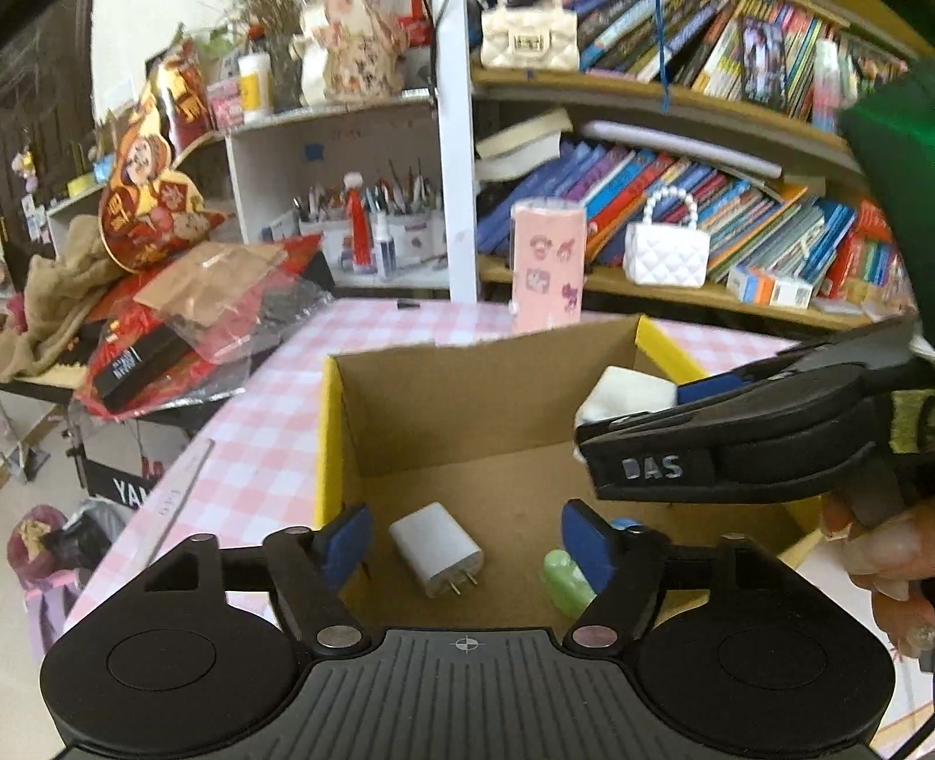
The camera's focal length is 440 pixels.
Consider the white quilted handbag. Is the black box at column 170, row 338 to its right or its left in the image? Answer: left
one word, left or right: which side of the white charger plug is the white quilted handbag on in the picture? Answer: right
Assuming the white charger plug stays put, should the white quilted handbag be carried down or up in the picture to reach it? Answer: down
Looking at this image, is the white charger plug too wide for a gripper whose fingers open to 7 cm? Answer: No
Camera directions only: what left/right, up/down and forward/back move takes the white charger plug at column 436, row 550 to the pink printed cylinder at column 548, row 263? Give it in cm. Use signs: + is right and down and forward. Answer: [10.6, -24.2, 18.9]
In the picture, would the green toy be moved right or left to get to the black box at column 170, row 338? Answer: left
